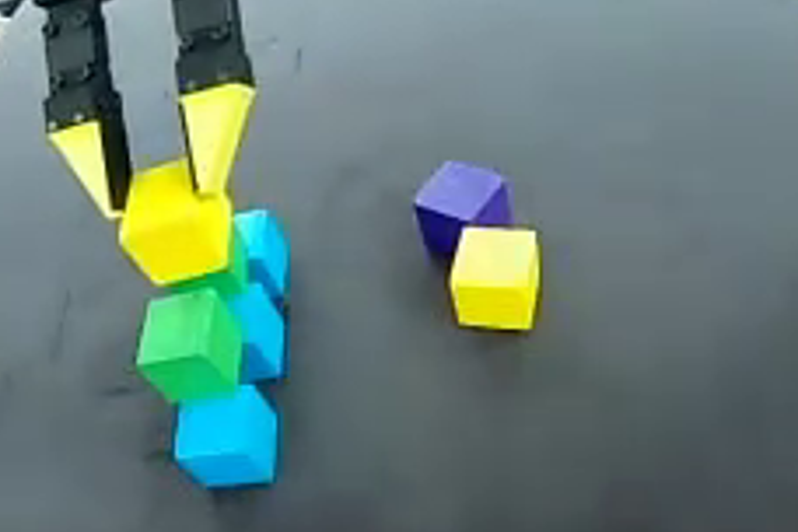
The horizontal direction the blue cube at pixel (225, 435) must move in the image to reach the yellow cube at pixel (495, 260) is right.
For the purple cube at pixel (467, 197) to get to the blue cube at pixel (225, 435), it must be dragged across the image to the left.
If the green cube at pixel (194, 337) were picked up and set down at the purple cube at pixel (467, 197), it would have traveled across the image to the right.
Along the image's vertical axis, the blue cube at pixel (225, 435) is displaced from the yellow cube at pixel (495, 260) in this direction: down.
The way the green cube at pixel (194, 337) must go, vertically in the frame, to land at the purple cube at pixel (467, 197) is up.
